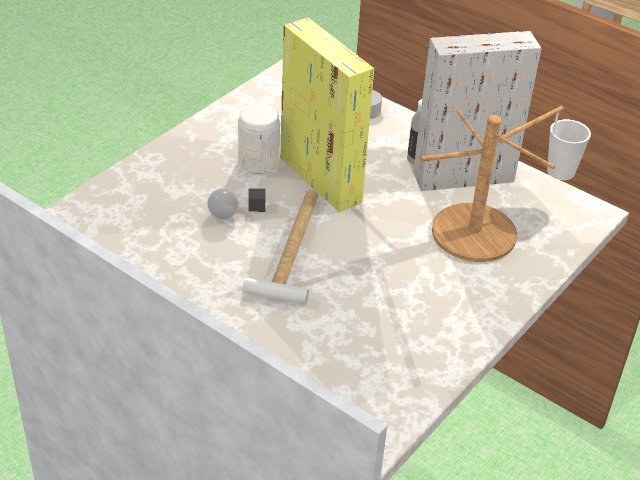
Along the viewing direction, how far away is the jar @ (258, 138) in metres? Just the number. 2.10
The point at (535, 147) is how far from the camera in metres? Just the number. 2.54
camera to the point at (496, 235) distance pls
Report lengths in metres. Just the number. 2.03
